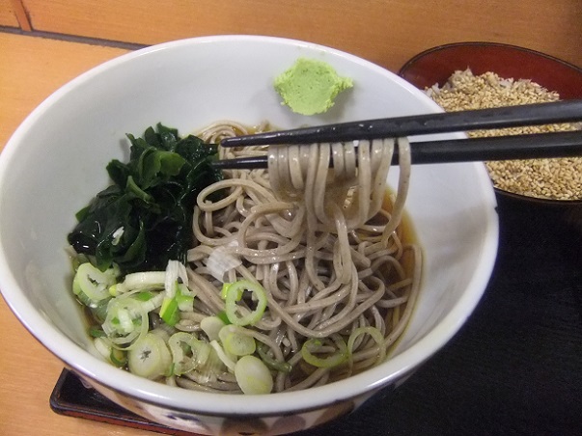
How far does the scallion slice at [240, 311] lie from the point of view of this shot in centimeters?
23.4 centimeters

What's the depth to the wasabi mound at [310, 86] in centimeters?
27.0 centimeters

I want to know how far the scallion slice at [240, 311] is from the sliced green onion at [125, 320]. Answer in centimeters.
3.7 centimeters

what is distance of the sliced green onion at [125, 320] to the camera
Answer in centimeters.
23.2 centimeters

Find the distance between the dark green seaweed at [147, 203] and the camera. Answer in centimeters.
24.4 centimeters

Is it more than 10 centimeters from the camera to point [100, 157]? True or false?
True

